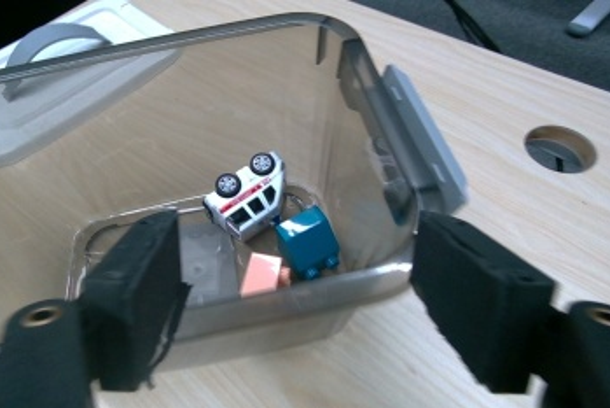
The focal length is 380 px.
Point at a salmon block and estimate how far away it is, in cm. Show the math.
Pixel: (261, 274)
Endpoints: (245, 274), (289, 274)
Apparent size = 289 − 245 = 44 px
Real size ≈ 2.7 cm
Distance from the camera = focal length × real size / apparent size = 380 × 2.7 / 44 = 23.3 cm
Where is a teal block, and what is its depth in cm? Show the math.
Pixel: (310, 239)
Endpoints: (293, 215), (322, 269)
Apparent size = √((322 − 293)² + (269 − 215)²) = 61 px
Real size ≈ 4.1 cm
Distance from the camera = focal length × real size / apparent size = 380 × 4.1 / 61 = 25.5 cm
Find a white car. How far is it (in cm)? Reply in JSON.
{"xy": [249, 196], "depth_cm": 25.2}
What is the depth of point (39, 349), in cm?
5.8
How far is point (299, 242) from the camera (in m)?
0.243
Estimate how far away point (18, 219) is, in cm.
26.0
